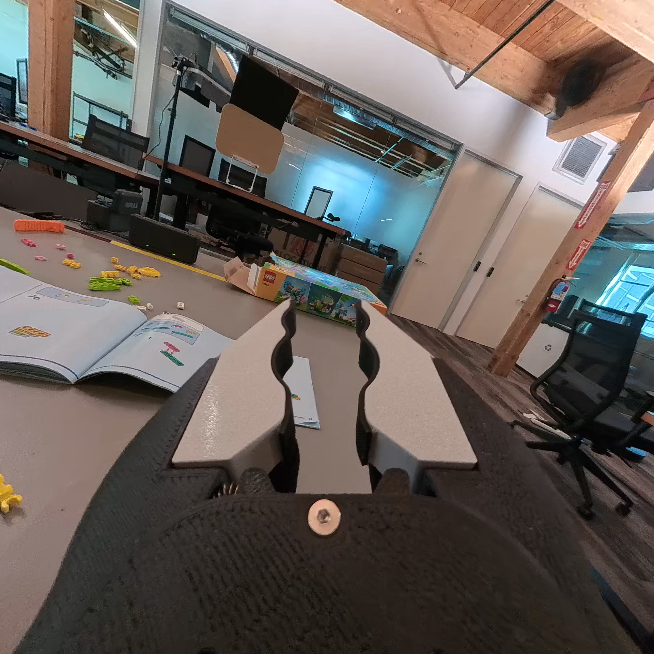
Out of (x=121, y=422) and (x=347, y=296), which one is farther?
(x=347, y=296)

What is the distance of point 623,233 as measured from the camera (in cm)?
404.5

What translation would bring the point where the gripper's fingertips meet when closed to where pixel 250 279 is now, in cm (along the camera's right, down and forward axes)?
(-15.0, -8.0, 38.6)

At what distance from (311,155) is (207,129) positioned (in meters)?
1.286

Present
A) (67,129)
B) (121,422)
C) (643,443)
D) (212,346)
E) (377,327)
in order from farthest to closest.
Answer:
(67,129)
(643,443)
(212,346)
(121,422)
(377,327)

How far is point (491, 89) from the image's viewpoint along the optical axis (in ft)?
10.956

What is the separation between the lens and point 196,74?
54.46 inches

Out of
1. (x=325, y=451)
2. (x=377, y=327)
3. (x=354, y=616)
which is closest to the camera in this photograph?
(x=354, y=616)

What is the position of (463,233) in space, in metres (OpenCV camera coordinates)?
(1.983, -1.362, 3.998)

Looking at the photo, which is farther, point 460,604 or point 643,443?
point 643,443

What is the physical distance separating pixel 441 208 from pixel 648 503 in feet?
11.581

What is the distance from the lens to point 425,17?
300.4 cm

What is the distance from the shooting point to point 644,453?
2381 millimetres

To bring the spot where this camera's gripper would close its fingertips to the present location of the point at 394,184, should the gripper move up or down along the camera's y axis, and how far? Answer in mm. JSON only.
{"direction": "up", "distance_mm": 1945}

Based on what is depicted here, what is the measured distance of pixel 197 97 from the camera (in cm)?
156.6

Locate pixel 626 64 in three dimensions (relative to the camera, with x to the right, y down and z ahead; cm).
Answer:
(304.6, -266.2, 278.7)

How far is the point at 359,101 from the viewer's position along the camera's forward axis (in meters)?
3.375

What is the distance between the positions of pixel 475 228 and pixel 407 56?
7.352 feet

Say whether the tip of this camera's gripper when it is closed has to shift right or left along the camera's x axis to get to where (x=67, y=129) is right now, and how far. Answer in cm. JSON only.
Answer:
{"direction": "left", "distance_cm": 214.2}

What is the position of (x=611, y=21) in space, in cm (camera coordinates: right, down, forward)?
(223.5, -240.2, 215.8)

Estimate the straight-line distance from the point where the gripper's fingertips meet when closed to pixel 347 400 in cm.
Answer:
18.0

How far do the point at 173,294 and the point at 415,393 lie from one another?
411 millimetres

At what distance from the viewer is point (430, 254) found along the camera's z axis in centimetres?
409.0

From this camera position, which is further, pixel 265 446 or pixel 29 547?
pixel 29 547

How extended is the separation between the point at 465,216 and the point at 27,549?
466.1cm

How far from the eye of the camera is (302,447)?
0.220 metres

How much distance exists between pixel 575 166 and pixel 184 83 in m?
4.752
